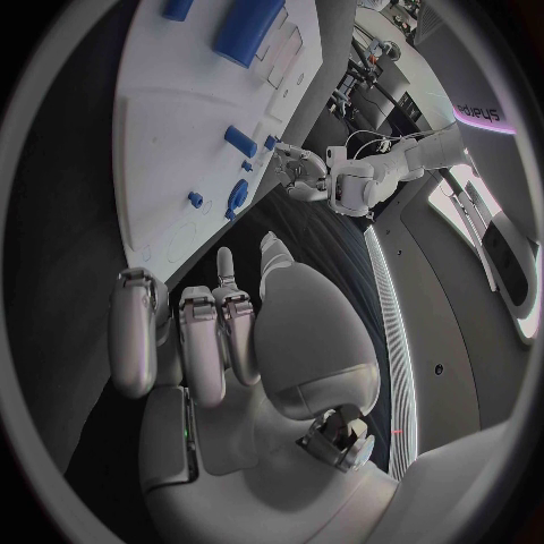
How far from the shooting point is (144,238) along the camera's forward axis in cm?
11.3

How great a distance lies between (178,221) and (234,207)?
16.1 centimetres

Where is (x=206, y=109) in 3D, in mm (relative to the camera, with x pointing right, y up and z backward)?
(-52, 112, -96)

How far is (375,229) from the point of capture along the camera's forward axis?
97.47 inches

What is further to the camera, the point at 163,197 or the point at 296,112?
the point at 296,112

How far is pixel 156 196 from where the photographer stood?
104mm

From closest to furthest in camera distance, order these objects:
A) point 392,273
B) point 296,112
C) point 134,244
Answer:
1. point 134,244
2. point 296,112
3. point 392,273

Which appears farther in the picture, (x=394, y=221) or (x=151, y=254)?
(x=394, y=221)

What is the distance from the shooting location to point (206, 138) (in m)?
0.120

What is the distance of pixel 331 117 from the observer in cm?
102.8

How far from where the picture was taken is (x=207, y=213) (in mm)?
243

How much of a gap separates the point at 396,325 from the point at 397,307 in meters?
0.195

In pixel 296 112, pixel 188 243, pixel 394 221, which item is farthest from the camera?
pixel 394 221

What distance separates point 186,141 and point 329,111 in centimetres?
153.4

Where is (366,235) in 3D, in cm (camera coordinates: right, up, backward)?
(196.1, 58.7, -263.3)

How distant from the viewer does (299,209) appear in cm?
141.6

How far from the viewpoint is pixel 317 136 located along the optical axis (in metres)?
1.105

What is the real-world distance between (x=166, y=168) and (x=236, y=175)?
0.177 meters

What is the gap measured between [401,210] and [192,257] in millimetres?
3041

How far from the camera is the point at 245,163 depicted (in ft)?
0.824

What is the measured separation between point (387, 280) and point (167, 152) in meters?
2.224

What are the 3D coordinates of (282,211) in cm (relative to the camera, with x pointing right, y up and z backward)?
(11.8, 38.9, -118.2)

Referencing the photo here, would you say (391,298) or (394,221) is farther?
(394,221)
